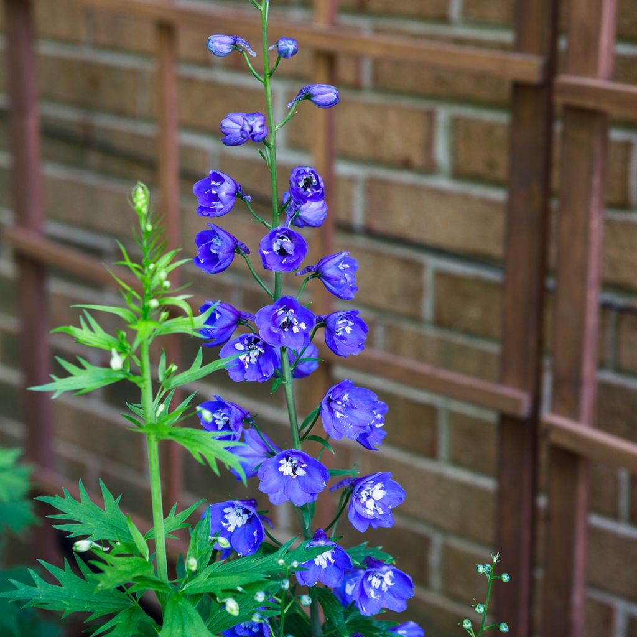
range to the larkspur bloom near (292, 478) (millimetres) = 1116
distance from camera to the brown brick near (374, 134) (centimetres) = 207.5
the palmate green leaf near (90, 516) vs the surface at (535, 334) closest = palmate green leaf near (90, 516)
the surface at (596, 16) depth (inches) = 59.4
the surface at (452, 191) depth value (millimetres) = 1978
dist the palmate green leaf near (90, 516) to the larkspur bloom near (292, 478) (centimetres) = 14.4
